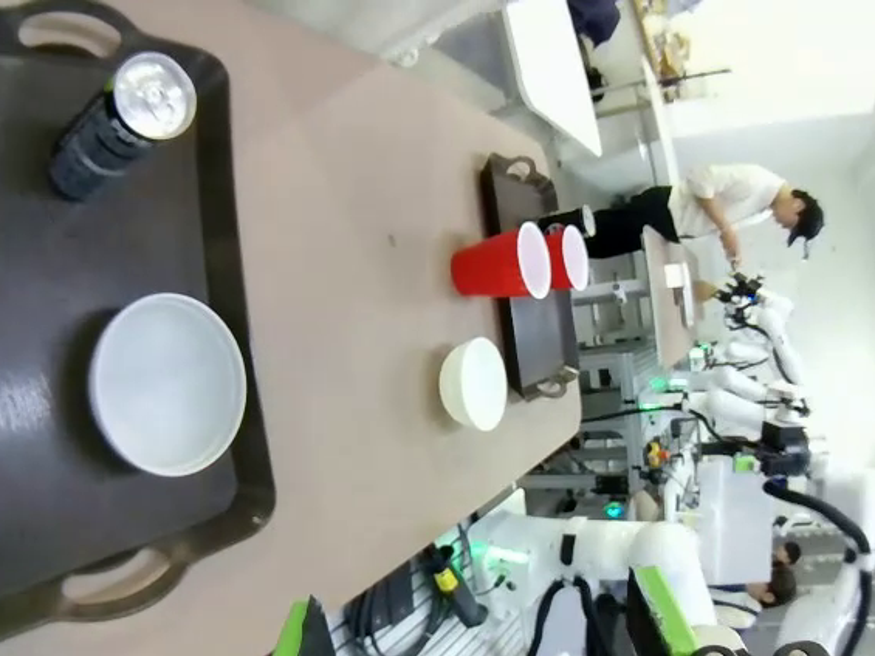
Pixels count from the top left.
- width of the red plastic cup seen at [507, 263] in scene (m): 0.08
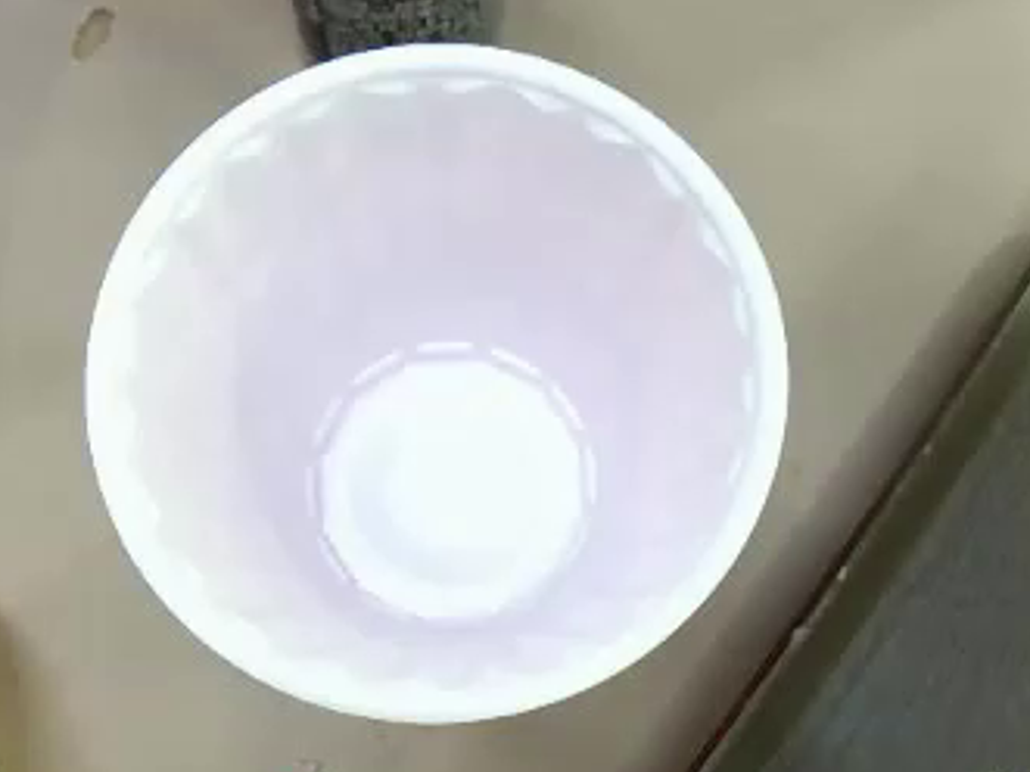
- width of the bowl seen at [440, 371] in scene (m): 0.10
